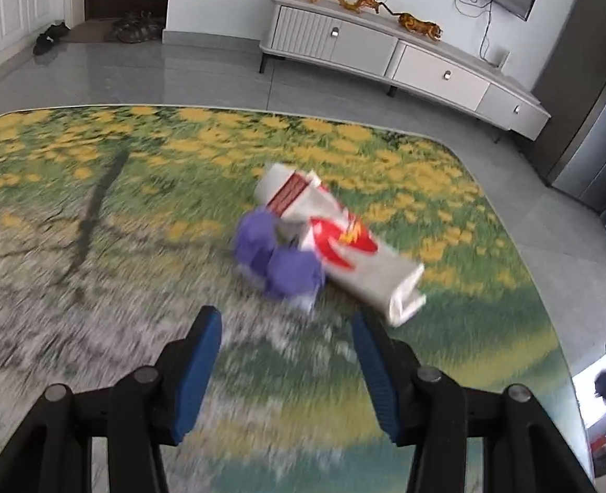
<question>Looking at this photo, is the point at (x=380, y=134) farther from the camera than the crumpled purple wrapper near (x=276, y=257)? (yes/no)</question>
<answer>Yes</answer>
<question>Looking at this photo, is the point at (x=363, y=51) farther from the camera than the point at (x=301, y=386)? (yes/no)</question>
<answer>Yes</answer>
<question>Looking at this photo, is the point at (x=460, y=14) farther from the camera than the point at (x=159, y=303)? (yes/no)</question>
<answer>Yes</answer>
